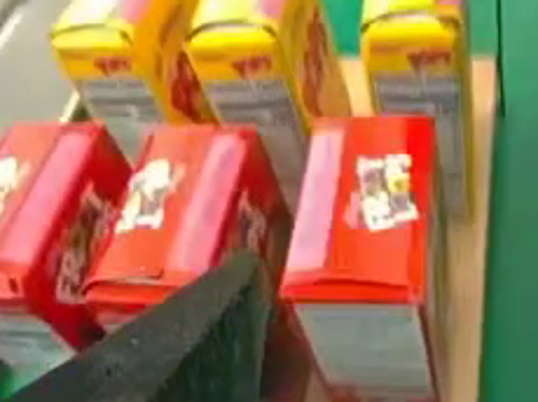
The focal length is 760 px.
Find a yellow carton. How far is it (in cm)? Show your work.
Position in the image: (415, 43)
Edge pixels: (367, 70), (470, 65)
Apparent span = √((470 − 367)² + (70 − 65)²) = 103 px
Actual span ≈ 4.1 cm
Distance from the camera = focal length × actual span ÷ apparent span = 760 × 4.1 ÷ 103 = 30.3 cm
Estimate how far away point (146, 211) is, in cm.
24.2
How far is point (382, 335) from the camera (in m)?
0.231
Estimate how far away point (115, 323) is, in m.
0.239
